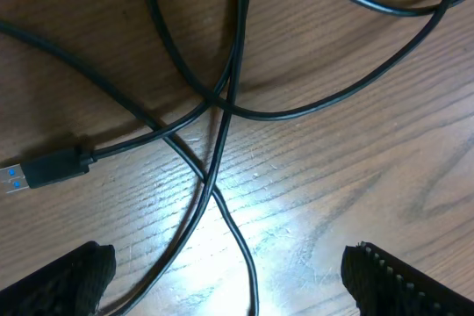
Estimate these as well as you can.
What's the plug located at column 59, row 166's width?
0.013m

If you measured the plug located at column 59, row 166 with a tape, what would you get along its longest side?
0.044m

